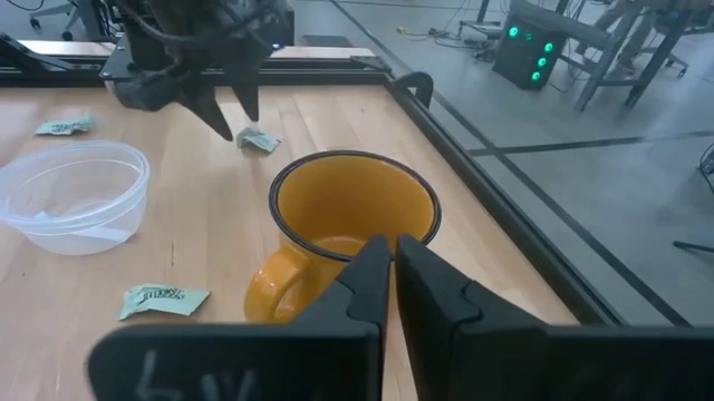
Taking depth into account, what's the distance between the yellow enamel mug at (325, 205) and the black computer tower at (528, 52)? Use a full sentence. The actual distance between the yellow enamel mug at (325, 205) and the black computer tower at (528, 52) is close to 3536 mm.
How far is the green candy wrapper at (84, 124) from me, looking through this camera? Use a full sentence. The camera is separated from the green candy wrapper at (84, 124) by 435 mm.
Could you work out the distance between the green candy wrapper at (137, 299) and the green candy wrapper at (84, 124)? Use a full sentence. Taking depth into account, the green candy wrapper at (137, 299) and the green candy wrapper at (84, 124) are 294 mm apart.
